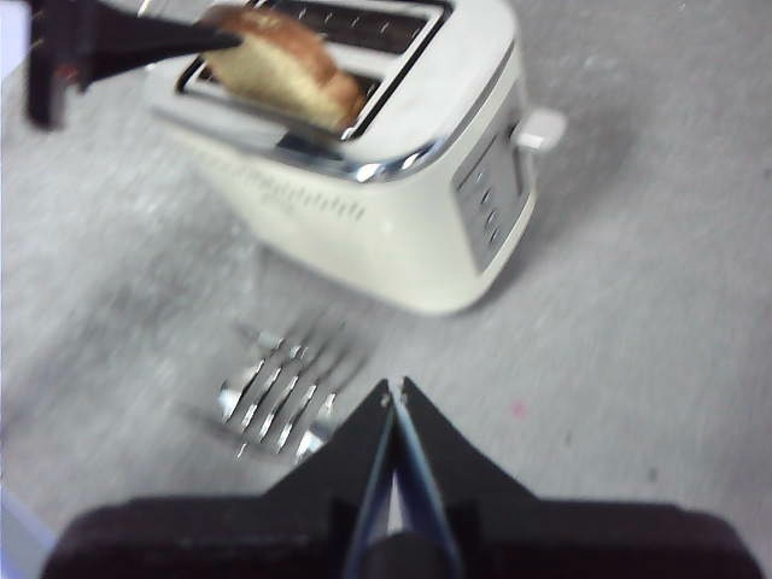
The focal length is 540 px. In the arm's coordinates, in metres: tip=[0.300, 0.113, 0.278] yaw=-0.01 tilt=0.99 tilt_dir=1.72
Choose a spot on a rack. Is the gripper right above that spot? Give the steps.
Rack: at (280, 392)
Going straight down, the gripper lands at: (492, 572)
Error right in the image ≈ -0.158 m
Error up in the image ≈ 0.132 m
Image right, in the arm's axes = (cos(yaw), sin(yaw)) = (cos(-0.01), sin(-0.01)) = (1.000, -0.010)
Image up, in the arm's axes = (-sin(yaw), cos(yaw)) = (0.010, 1.000)
Move = error right × image right + error up × image up = -0.158 × (1.000, -0.010) + 0.132 × (0.010, 1.000) = (-0.157, 0.134) m
Goal = tip + move = (0.300, 0.113) + (-0.157, 0.134) = (0.143, 0.247) m
Distance to move = √((-0.157)² + 0.134²) = 0.206 m
Lined up (within 0.02 m)? 0.206 ≥ 0.02, so no
